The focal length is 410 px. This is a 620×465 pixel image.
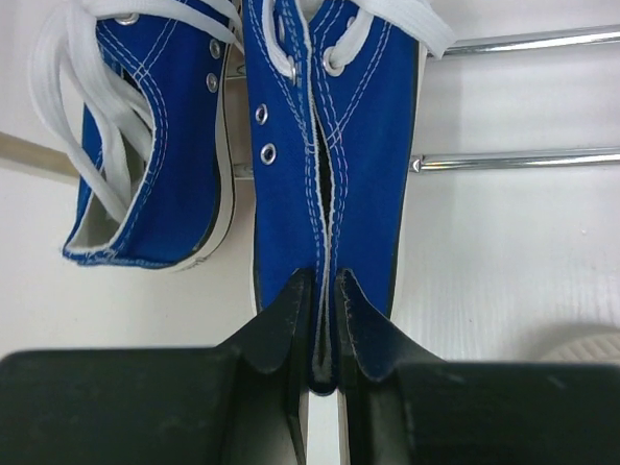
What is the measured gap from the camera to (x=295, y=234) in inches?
5.65

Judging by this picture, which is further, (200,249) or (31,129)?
(31,129)

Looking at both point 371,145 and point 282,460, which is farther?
point 371,145

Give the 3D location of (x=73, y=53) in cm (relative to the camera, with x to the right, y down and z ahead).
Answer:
(-9.4, -7.1, 16.2)

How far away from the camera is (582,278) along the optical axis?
0.20 m

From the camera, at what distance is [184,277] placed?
0.813 feet

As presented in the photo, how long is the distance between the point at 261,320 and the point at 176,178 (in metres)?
0.11

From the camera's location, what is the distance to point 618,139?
0.643 feet

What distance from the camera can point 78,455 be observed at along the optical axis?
0.099ft

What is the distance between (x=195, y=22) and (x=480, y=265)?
0.18 m

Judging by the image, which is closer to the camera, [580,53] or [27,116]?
[580,53]

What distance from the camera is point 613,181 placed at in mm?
195

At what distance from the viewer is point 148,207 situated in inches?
6.71

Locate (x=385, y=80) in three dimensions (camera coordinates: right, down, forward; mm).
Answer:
(29, -59, 156)

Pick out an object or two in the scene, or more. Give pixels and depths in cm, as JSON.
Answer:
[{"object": "blue canvas sneaker", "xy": [335, 131], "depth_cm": 14.5}]

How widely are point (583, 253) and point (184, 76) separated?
20.9cm

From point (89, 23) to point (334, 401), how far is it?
21.1cm

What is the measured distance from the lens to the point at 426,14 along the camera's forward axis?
6.08 inches
